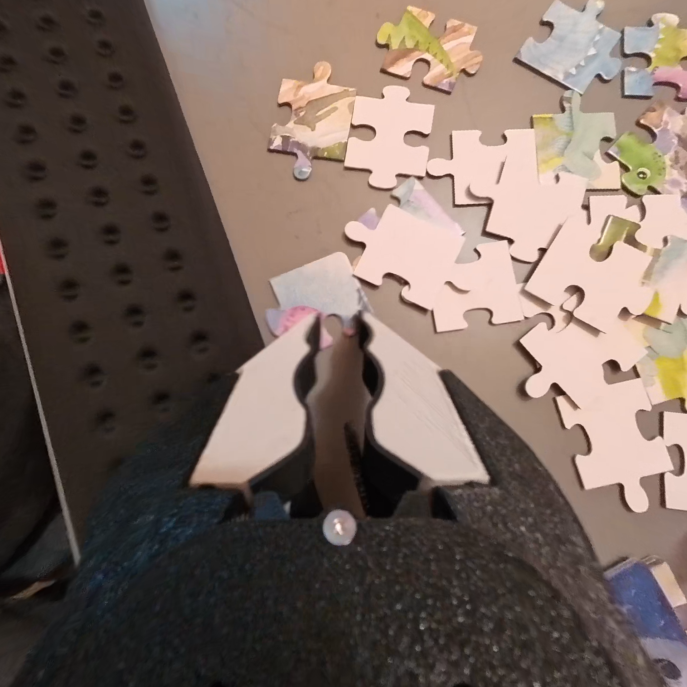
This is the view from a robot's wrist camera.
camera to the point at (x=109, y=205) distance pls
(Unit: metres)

It's about 0.144 metres away.

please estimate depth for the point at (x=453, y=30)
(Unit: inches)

The depth is 6.9 inches.

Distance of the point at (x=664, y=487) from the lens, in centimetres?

Estimated at 14.3 centimetres.

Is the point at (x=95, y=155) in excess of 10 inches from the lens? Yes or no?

no

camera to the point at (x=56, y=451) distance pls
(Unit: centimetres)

It's 12.6 centimetres away.

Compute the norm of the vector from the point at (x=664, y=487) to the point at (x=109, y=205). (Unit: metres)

Approximately 0.309 metres.

